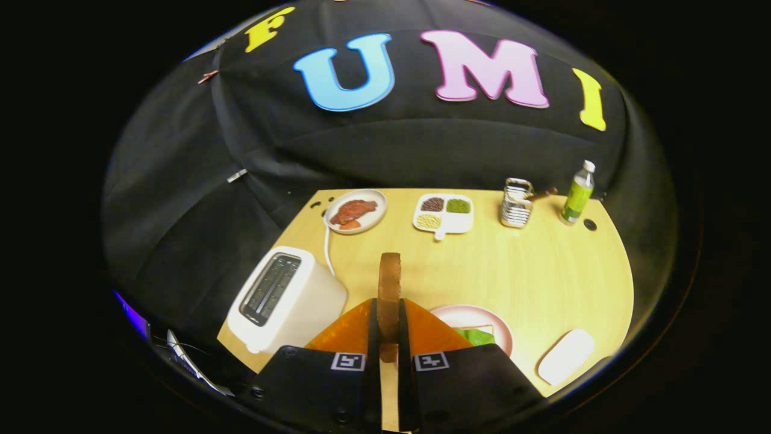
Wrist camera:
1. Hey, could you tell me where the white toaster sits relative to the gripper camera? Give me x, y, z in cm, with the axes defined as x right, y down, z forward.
(-14.3, 12.7, 22.4)
